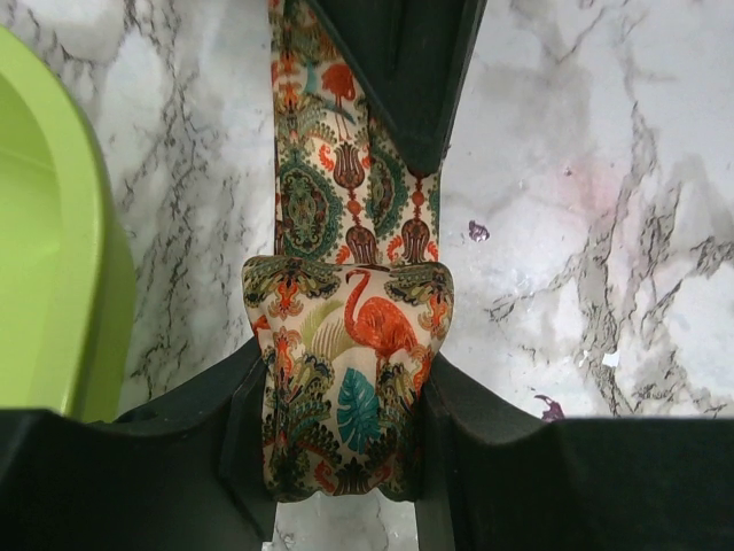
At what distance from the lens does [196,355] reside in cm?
17.0

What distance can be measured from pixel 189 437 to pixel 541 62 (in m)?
0.208

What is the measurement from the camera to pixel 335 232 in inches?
4.53

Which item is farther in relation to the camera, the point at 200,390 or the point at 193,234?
the point at 193,234

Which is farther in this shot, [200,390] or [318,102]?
[318,102]

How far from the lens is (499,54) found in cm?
19.7

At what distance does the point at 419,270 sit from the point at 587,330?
0.363ft

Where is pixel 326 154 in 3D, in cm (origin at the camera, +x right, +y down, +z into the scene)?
(-1.1, -3.2, 11.4)

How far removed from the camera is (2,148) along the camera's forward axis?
0.161 m

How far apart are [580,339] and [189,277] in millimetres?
159

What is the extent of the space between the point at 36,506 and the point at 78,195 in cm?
8.5

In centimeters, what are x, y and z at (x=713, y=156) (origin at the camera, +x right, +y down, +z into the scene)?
(15.5, -5.6, 20.1)

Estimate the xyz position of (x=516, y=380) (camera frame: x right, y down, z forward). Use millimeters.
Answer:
(59, 40, 179)

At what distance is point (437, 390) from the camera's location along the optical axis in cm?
9.5

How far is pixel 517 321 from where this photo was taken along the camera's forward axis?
0.599 ft

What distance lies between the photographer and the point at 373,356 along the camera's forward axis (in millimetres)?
99

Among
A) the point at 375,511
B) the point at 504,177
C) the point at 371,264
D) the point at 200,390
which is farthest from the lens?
the point at 504,177

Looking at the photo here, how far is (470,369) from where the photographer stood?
0.584 feet

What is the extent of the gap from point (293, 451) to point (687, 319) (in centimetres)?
17.9

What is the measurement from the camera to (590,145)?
196mm

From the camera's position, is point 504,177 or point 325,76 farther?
point 504,177

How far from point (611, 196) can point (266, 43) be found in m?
0.162

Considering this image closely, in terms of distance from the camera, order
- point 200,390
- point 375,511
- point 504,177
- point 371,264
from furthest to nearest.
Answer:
point 504,177
point 375,511
point 371,264
point 200,390
